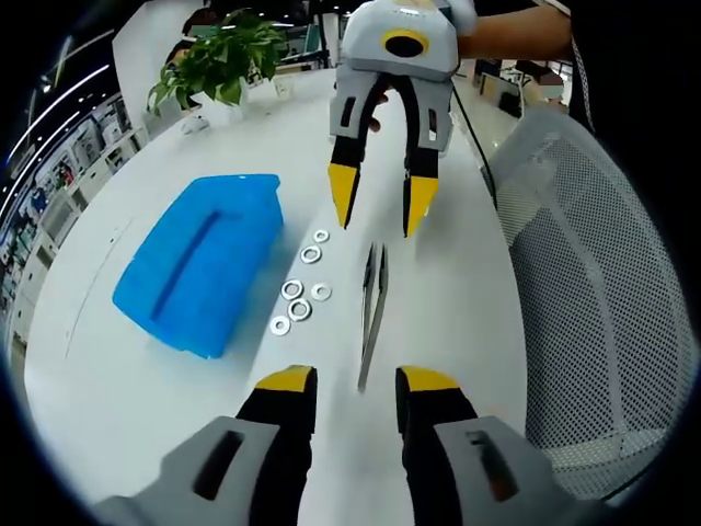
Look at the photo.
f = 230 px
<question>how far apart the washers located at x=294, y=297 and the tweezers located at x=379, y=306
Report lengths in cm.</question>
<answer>That's roughly 6.8 centimeters.</answer>
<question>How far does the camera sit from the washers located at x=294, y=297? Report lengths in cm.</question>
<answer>17.9 centimeters or so.</answer>
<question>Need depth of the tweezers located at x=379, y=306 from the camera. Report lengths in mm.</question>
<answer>Roughly 174 millimeters from the viewpoint.</answer>
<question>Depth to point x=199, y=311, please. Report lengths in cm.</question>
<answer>I'd estimate 11.9 centimeters.</answer>
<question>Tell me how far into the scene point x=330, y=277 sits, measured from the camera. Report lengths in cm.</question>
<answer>I'd estimate 19.1 centimeters.</answer>
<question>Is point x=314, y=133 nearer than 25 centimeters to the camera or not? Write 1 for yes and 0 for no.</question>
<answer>0</answer>
